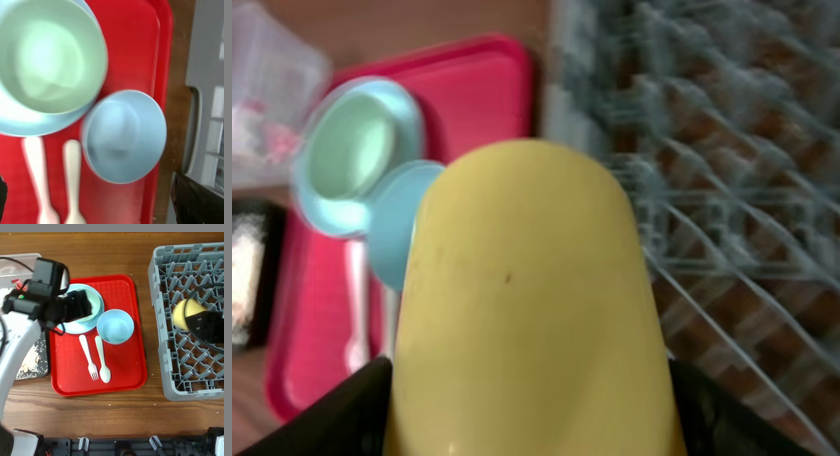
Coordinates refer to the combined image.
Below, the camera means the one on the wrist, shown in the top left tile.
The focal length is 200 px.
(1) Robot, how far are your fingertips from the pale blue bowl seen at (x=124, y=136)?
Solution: The pale blue bowl seen at (x=124, y=136) is 21.3 cm away.
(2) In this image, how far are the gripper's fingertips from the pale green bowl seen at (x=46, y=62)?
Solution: About 19.0 cm.
